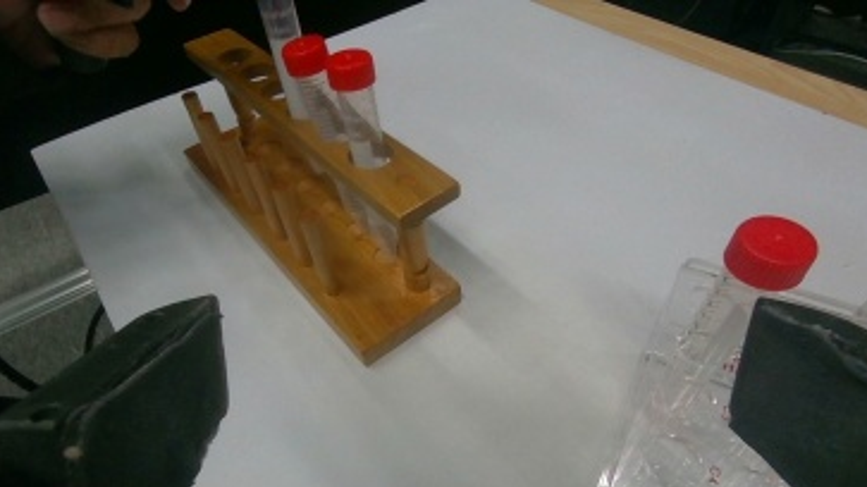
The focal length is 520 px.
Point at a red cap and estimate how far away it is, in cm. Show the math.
Position in the image: (772, 254)
Endpoints: (755, 284), (787, 220)
Apparent size = √((787 − 755)² + (284 − 220)²) = 72 px
Actual size ≈ 2.1 cm
Distance = focal length × actual size ÷ apparent size = 520 × 2.1 ÷ 72 = 15.2 cm
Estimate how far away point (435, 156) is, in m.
0.393
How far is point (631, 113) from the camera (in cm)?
41.6
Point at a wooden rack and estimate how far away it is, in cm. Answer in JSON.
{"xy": [380, 292], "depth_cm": 28.7}
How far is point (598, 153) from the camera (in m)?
0.383
